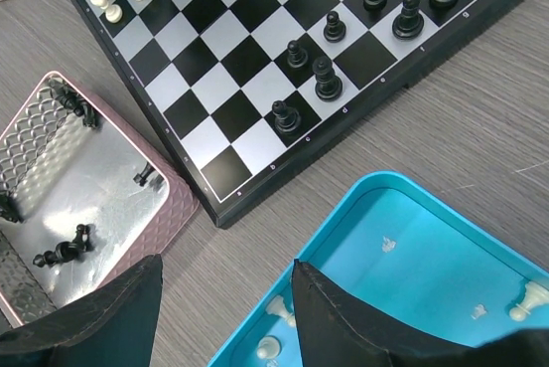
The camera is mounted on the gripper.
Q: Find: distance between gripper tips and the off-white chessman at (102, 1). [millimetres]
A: 324 mm.
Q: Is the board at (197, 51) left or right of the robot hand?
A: Left.
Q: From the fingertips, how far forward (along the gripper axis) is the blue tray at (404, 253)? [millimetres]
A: 69 mm.
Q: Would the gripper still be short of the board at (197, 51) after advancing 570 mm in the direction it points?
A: No.
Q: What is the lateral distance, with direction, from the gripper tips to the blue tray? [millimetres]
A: 118 mm right.
